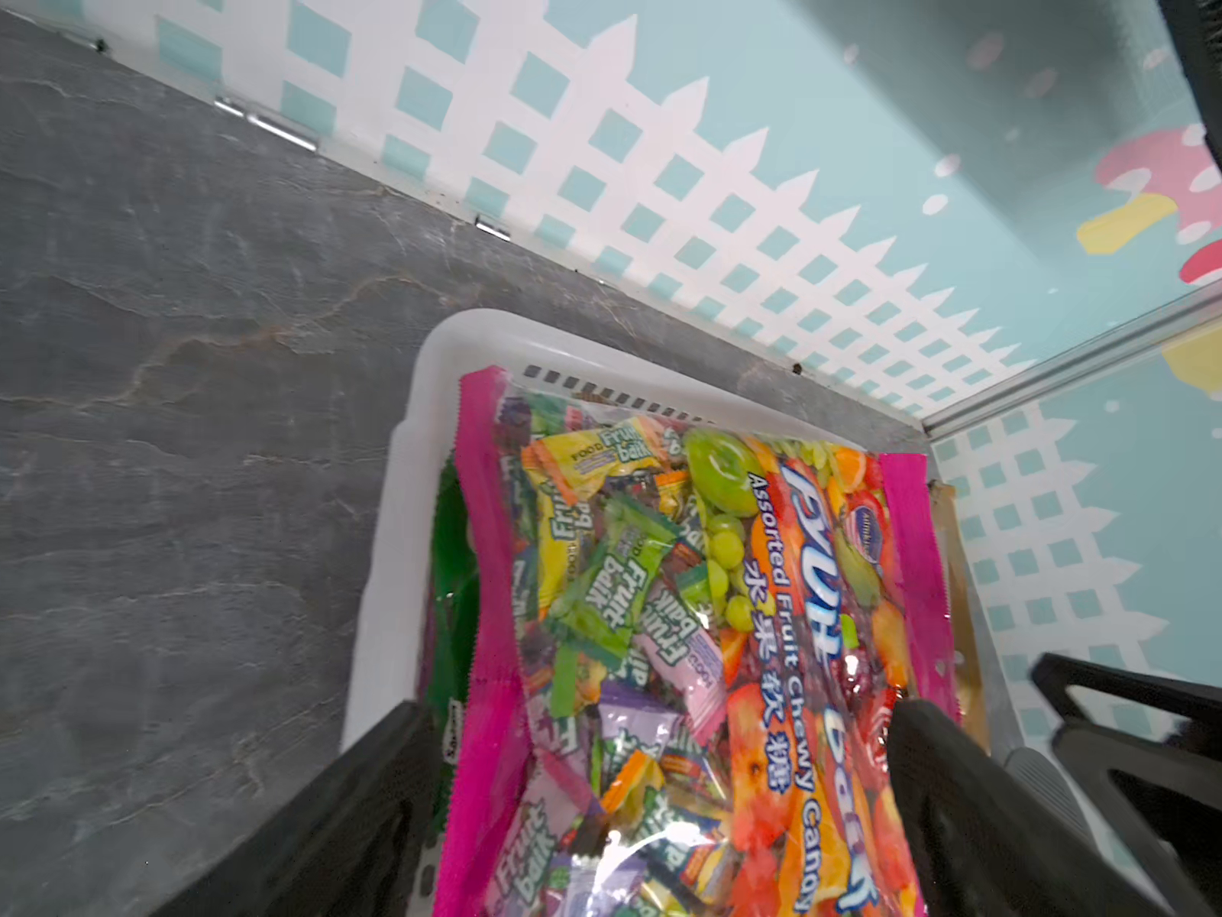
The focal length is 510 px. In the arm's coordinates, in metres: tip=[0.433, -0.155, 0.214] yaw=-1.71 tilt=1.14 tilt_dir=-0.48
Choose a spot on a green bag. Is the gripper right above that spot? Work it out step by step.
Green bag: at (454, 556)
Where the gripper would land: (483, 755)
Offset right in the image ≈ -0.017 m
Offset up in the image ≈ 0.060 m
Image right, in the arm's axes = (cos(yaw), sin(yaw)) = (cos(-1.71), sin(-1.71)) = (-0.139, -0.990)
Image up, in the arm's axes = (-sin(yaw), cos(yaw)) = (0.990, -0.139)
Move = offset right × image right + offset up × image up = -0.017 × (-0.139, -0.990) + 0.060 × (0.990, -0.139) = (0.062, 0.008) m
Goal = tip + move = (0.433, -0.155) + (0.062, 0.008) = (0.495, -0.147) m
Length of the move = √(0.062² + 0.008²) = 0.063 m
Lined up (within 0.02 m)? 0.063 ≥ 0.02, so no
